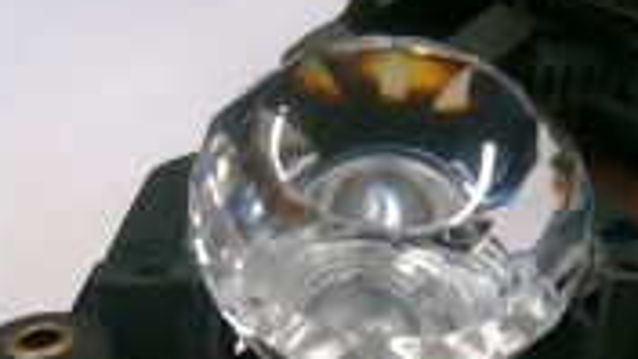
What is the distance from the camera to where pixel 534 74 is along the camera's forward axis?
14.7 centimetres

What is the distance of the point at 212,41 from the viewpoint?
383 millimetres

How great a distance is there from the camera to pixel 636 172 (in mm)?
161

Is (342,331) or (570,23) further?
(570,23)

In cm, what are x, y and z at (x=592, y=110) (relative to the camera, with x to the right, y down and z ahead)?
(5.2, -1.3, 15.1)

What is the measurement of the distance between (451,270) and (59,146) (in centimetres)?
27.9

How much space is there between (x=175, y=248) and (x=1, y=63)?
1.053 ft

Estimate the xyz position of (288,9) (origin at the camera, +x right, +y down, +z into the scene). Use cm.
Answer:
(-1.5, -8.4, 40.5)

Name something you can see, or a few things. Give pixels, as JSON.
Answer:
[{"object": "faceted crystal knob", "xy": [389, 230]}]

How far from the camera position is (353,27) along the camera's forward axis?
14.9 cm

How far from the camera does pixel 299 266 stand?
0.073m

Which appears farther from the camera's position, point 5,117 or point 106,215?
point 5,117

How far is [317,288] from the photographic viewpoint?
72 mm

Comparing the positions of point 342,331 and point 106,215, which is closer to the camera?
point 342,331

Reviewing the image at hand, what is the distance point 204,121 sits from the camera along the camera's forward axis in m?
0.336

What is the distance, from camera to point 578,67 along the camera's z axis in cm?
14.2

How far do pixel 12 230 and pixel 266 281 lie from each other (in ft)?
0.786
